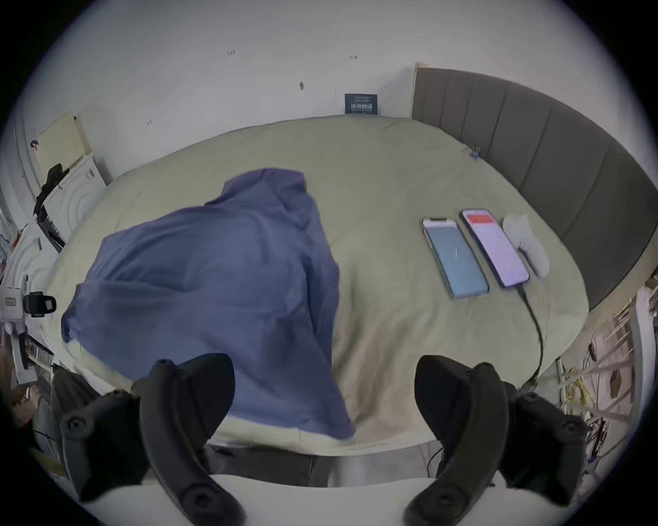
(1) Going by depth from the camera, is the spot at [399, 432] the nearer one relative to the spot at [351, 101]?
[a] No
[b] Yes
Solution: b
(2) Which would the camera see as farther away: the spot at [250, 377] or the spot at [257, 167]?
[a] the spot at [250, 377]
[b] the spot at [257, 167]
Solution: b
(3) At what distance from the camera does the spot at [225, 226] appear?
[a] 29.8 centimetres
[b] 42.4 centimetres
[c] 21.0 centimetres
Solution: a
(4) How far back from the lens is the spot at [167, 206]?
[a] 37.7 centimetres
[b] 20.4 centimetres
Solution: a
